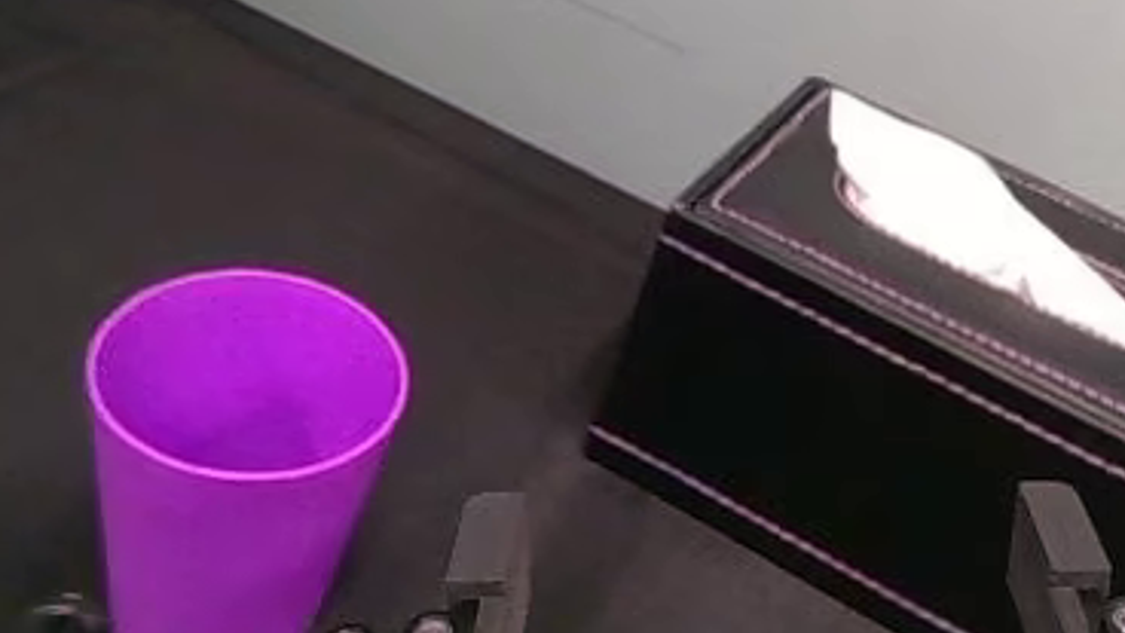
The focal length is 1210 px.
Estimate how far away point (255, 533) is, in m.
0.236
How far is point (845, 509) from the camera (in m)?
0.340
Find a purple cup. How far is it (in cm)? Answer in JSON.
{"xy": [246, 478], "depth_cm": 22.6}
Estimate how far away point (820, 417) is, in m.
0.332
